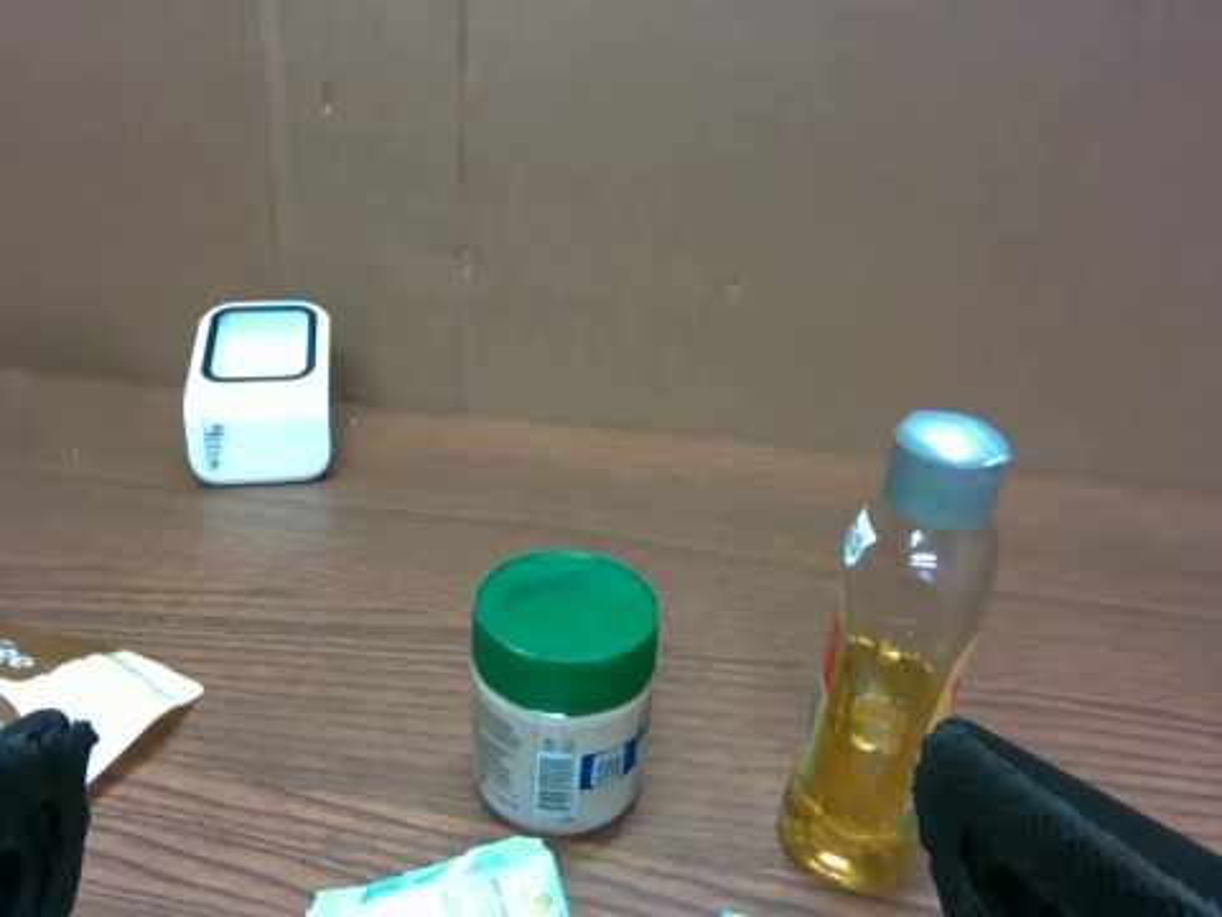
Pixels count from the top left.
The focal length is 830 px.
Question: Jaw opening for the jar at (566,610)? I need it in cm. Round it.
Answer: 6cm

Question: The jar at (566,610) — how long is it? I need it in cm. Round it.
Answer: 10cm

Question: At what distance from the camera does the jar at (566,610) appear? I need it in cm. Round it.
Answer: 29cm

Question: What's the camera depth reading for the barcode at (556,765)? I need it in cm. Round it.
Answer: 28cm

